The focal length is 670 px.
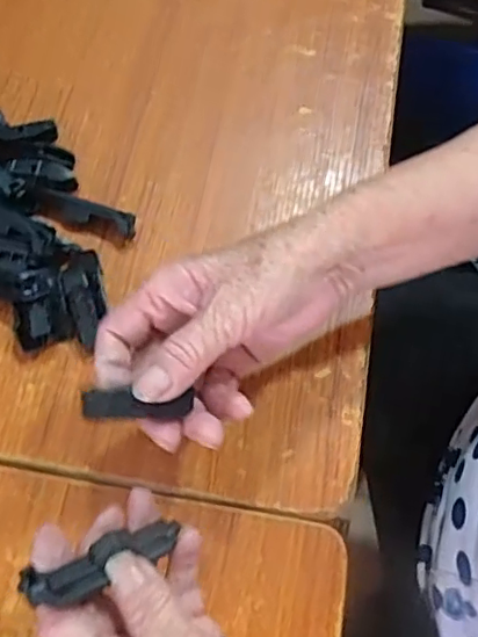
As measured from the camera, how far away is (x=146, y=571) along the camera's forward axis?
300 millimetres

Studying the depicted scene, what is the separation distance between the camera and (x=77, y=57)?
0.493 metres

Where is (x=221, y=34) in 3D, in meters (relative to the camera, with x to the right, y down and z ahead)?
(-0.014, -0.220, 0.506)

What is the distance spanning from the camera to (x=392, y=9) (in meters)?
0.514

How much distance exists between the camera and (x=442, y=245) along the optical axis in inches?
13.68

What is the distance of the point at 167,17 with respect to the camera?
0.514m

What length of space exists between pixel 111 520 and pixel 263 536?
3.71 inches

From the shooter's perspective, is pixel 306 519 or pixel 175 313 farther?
pixel 306 519

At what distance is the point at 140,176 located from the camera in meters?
0.457

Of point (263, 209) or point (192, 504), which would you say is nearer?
point (192, 504)

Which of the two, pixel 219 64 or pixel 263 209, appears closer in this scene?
pixel 263 209

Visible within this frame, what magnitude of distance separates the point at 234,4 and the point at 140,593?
0.427 metres

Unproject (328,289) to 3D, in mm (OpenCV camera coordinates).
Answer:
(45, -15, 337)

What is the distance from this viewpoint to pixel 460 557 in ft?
1.373

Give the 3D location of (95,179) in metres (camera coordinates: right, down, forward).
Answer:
(-0.098, -0.095, 0.455)

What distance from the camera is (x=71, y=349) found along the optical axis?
41.4 centimetres

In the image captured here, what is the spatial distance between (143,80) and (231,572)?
339mm

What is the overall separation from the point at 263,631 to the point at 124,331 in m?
0.172

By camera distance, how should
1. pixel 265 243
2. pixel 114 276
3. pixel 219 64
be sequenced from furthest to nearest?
pixel 219 64 > pixel 114 276 > pixel 265 243

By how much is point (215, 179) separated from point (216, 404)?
0.175 meters

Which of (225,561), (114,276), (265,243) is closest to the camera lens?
(265,243)

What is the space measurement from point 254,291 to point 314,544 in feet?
0.506

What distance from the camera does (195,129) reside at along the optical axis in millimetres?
470
